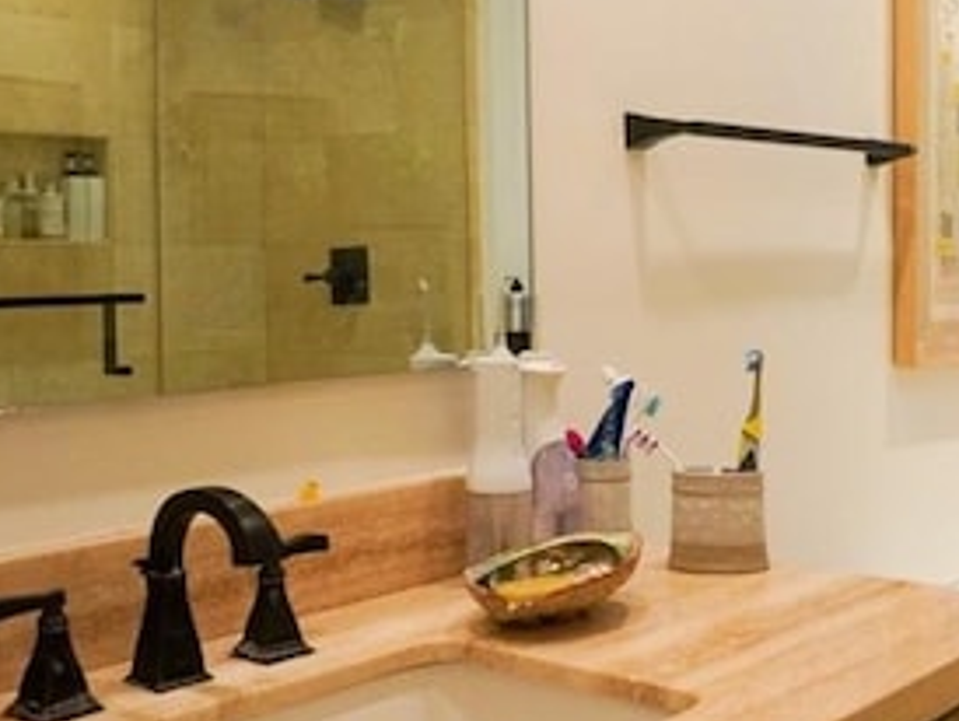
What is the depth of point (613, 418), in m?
1.493
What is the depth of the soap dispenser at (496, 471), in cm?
144.1
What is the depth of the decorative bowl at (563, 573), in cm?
126.5
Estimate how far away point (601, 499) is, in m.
1.458
